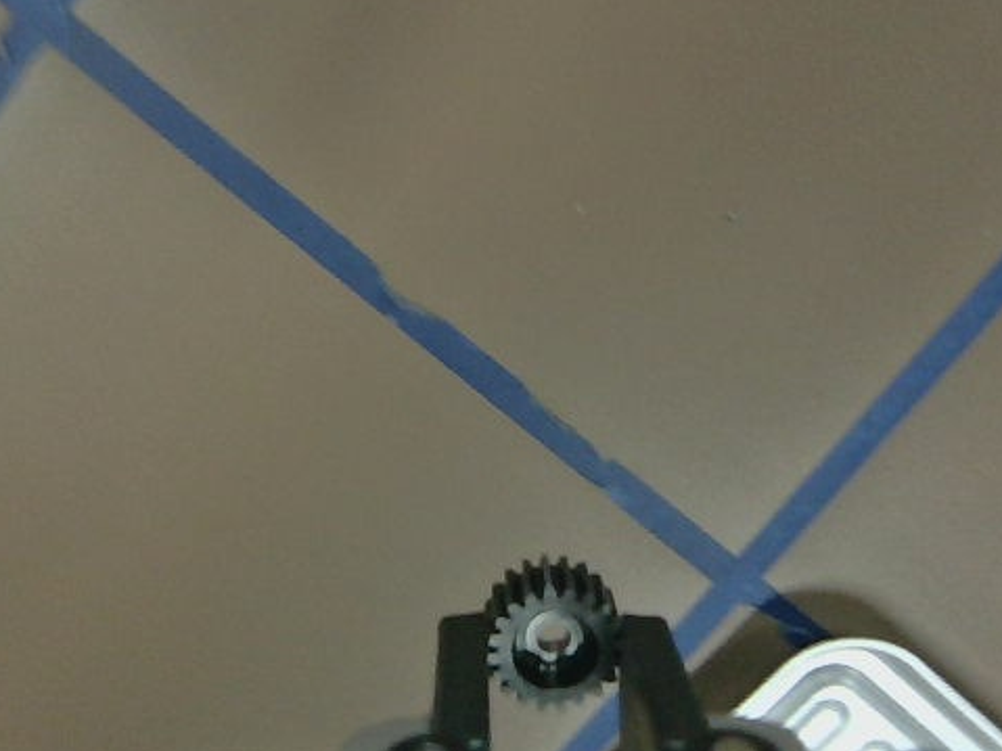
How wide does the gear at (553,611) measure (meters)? 0.019 meters.
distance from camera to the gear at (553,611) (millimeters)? 156 millimeters.
